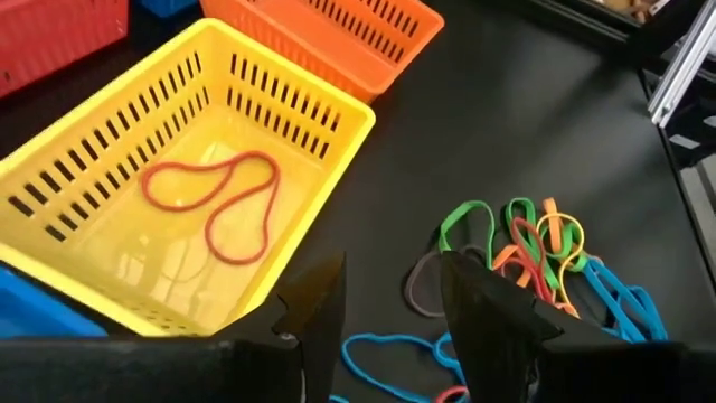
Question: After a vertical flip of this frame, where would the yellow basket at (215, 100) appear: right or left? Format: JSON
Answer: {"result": "left"}

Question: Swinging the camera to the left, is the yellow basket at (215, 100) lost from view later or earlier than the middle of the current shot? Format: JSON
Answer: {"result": "later"}

